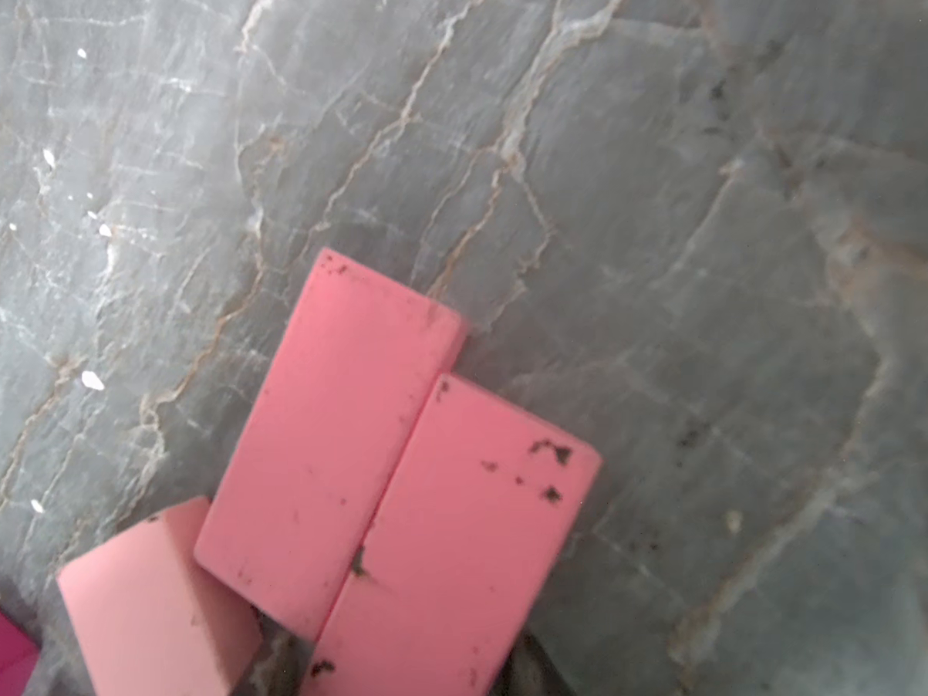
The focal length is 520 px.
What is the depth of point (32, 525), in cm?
12.3
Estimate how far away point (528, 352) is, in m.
0.096
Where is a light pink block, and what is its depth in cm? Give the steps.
Position in the image: (166, 628)
Edge pixels: (92, 682), (258, 624)
Apparent size = √((258 - 92)² + (682 - 624)²) = 176 px
True size ≈ 3.3 cm
Depth = focal length × true size / apparent size = 520 × 3.3 / 176 = 9.8 cm
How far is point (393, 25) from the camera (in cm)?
10.4
